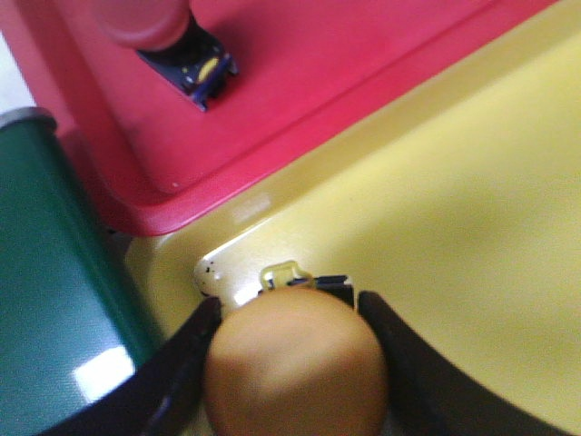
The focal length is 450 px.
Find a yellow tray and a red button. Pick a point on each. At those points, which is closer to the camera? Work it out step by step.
Yellow tray: at (442, 202), depth: about 22.2 cm
Red button: at (140, 24), depth: about 16.9 cm
Comparison: 16.9 < 22.2
Answer: red button
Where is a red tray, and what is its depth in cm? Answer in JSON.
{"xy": [321, 63], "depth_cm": 23.7}
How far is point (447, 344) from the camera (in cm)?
21.3
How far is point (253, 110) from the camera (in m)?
0.24
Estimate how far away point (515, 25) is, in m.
0.20
